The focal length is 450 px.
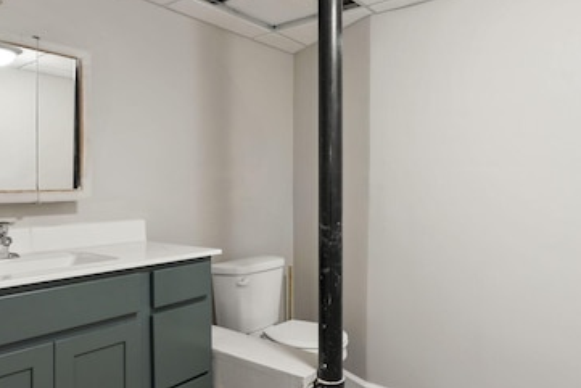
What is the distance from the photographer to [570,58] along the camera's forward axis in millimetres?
1922

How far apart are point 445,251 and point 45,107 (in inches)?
78.1

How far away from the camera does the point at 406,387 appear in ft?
8.03

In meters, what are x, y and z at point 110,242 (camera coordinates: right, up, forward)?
(-0.84, -0.22, 2.15)

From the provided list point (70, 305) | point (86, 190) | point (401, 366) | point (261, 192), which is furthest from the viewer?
point (261, 192)

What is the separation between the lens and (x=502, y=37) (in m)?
2.10

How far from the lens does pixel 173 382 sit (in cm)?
182

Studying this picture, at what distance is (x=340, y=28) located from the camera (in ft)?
5.79

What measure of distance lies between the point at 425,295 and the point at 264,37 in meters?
1.83

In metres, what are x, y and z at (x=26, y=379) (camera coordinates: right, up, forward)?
(-0.80, -0.56, 1.42)

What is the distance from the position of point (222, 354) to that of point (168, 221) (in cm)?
79

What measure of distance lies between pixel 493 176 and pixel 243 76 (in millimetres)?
1584

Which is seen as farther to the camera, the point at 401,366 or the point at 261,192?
the point at 261,192

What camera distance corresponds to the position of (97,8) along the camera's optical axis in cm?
213

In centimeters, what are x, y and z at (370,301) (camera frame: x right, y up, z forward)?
(47, -61, 258)

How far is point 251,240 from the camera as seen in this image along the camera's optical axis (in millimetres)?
2881

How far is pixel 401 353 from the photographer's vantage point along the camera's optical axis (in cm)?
246

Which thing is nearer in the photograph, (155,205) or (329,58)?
(329,58)

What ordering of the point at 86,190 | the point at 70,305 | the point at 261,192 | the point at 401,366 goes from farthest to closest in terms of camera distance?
the point at 261,192 > the point at 401,366 > the point at 86,190 > the point at 70,305

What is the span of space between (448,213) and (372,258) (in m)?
0.52

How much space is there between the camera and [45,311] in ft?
4.75

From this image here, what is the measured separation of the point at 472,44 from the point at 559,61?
41cm

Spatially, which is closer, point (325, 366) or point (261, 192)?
point (325, 366)
